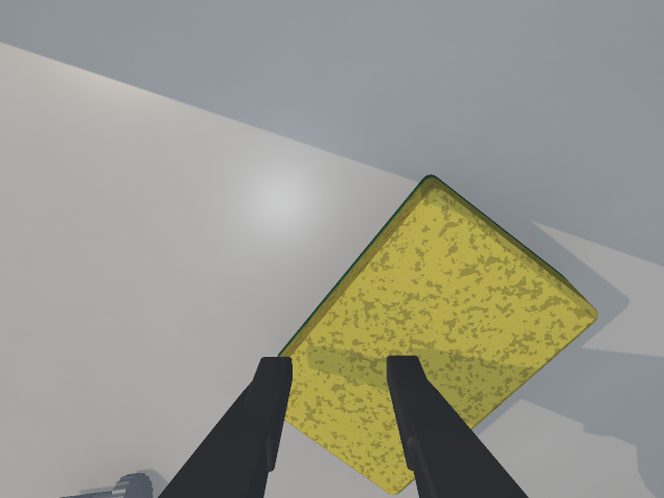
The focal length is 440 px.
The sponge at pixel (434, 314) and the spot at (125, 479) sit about 0.158 metres from each other.
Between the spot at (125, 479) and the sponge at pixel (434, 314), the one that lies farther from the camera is the spot at (125, 479).
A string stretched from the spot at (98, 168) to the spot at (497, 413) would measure 0.170 metres.
